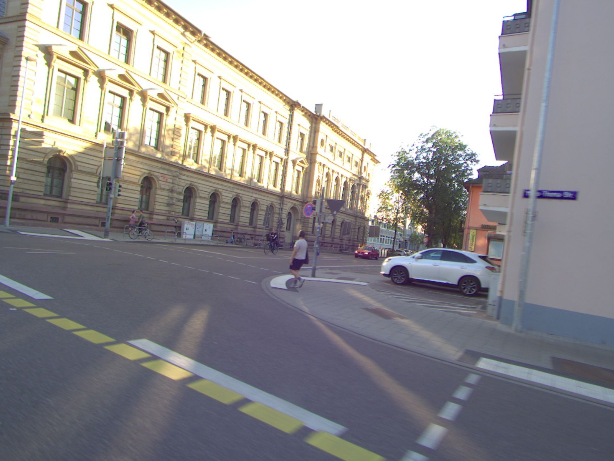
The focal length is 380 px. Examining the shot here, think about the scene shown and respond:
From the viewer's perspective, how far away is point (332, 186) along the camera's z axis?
54.1m

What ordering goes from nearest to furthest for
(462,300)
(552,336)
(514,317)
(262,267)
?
(552,336) < (514,317) < (462,300) < (262,267)

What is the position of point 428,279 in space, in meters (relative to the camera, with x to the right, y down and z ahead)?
(4.87, 1.90, 14.87)

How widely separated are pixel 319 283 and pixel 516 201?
284 inches

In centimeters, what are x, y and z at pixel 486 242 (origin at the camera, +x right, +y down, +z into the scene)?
(1729, 114, 3564)

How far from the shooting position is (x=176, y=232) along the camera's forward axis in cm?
3193

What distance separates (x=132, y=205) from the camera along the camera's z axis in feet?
91.7

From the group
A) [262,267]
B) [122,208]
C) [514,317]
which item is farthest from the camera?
[122,208]

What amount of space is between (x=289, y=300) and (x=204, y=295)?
2.11m

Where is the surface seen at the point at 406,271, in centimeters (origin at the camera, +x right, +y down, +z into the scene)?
(414, 164, 1540)

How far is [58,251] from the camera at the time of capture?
44.6ft

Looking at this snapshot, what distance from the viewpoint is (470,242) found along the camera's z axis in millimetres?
36271

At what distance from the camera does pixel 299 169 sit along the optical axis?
4723cm

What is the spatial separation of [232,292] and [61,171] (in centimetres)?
2024

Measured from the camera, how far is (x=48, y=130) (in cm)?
2280

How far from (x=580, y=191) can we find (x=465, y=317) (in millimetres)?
3699

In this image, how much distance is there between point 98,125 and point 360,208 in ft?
145

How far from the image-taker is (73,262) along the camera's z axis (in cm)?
1127

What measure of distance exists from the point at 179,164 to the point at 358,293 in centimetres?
2452

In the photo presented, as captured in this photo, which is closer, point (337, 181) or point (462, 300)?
point (462, 300)

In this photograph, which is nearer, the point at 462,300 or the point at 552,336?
the point at 552,336

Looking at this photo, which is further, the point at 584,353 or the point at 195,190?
the point at 195,190

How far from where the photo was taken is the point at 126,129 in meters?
27.2
